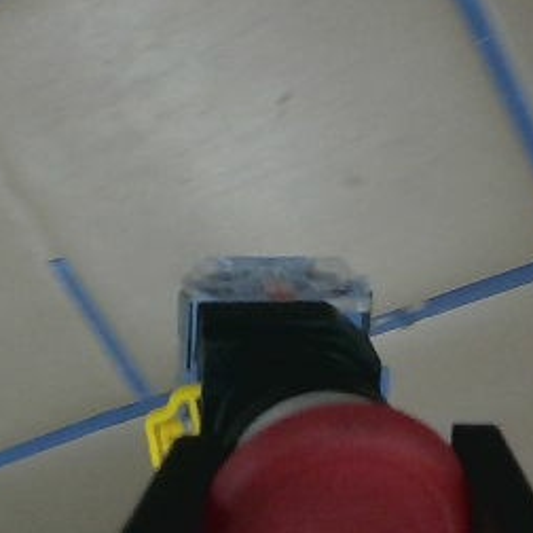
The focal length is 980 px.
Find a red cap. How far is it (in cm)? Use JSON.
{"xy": [339, 510], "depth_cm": 13.5}
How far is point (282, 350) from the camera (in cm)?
17.7
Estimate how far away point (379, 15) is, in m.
0.435
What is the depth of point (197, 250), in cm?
50.4
